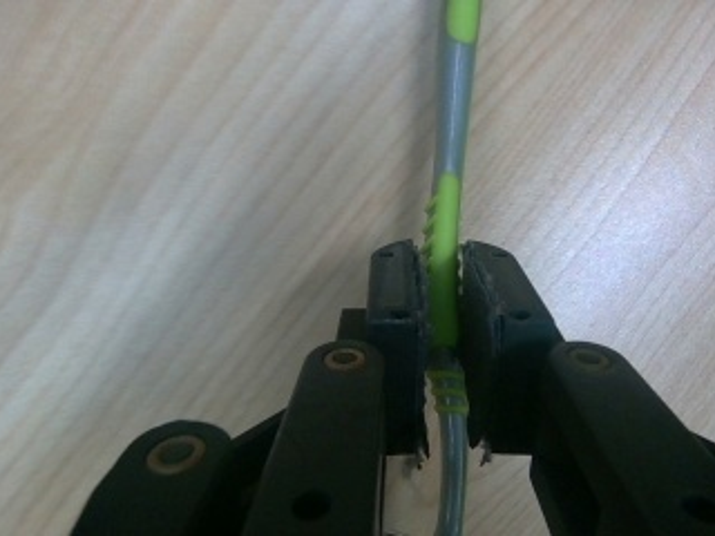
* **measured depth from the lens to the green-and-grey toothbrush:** 9.3 centimeters
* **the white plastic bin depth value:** No white plastic bin in view
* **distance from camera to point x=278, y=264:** 12.7 centimeters
